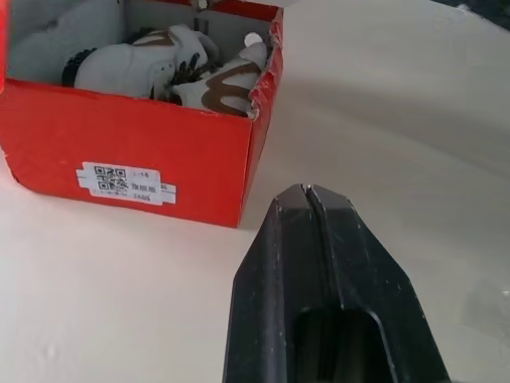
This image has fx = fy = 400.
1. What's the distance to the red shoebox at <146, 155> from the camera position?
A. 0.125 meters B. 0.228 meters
B
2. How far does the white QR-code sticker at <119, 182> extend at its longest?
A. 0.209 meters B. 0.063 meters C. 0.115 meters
B
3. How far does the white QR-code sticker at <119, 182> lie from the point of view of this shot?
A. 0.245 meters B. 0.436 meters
A
